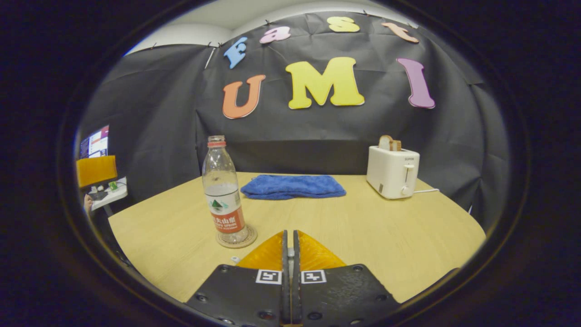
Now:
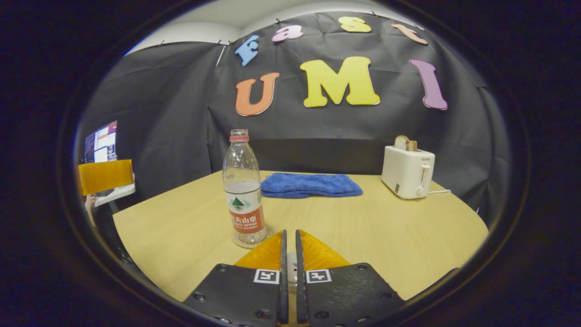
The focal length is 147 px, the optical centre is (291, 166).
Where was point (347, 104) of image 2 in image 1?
[332, 105]
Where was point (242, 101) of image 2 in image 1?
[229, 103]
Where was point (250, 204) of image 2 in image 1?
[228, 205]
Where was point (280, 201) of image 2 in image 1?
[263, 202]
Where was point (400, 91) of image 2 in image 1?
[385, 91]
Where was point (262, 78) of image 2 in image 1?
[249, 80]
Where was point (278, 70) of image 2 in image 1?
[264, 72]
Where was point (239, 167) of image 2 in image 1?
[218, 171]
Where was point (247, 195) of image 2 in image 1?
[224, 198]
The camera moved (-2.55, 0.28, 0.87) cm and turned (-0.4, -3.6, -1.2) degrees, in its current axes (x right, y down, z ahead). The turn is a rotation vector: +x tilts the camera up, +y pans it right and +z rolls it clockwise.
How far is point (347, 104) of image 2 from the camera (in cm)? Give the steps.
Match in image 1: (332, 105)
Lens distortion: too large to triangulate
Depth by eye: about 55.9 cm
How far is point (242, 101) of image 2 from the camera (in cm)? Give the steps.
Match in image 1: (229, 103)
Lens distortion: too large to triangulate
Depth by eye: about 79.4 cm
